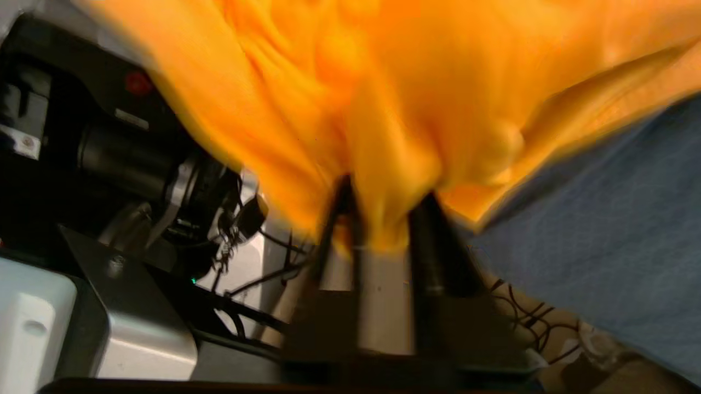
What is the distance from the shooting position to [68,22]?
39.3 cm

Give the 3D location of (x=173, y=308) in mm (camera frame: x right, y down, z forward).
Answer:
(-115, 71, 230)

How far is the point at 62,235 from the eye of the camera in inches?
9.13

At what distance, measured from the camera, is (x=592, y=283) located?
0.200 meters

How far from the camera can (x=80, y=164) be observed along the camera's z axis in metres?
0.505

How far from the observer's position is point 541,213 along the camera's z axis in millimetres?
163

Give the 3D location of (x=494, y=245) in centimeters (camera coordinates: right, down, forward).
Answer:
(7.5, 2.4, 18.6)

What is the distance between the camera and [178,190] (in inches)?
21.47

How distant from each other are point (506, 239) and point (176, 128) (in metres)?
0.429

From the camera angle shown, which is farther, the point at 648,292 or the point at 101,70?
the point at 101,70

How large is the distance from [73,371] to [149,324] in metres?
0.066

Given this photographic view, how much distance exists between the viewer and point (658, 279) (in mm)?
187

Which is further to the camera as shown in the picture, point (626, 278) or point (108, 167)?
point (108, 167)

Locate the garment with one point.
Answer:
(383, 82)

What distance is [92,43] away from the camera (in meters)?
0.404

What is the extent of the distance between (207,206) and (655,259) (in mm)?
537

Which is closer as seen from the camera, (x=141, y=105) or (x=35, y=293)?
(x=35, y=293)
